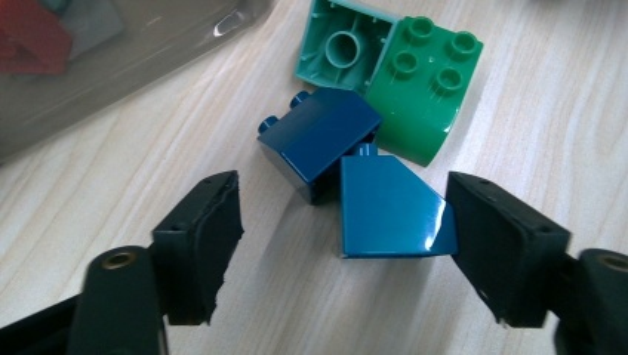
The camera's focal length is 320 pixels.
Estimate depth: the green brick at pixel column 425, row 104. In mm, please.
about 115 mm
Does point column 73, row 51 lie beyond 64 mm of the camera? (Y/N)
Y
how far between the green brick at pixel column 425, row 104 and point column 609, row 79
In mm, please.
about 90 mm
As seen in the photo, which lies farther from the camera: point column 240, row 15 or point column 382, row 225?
point column 240, row 15
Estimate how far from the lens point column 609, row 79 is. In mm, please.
about 136 mm
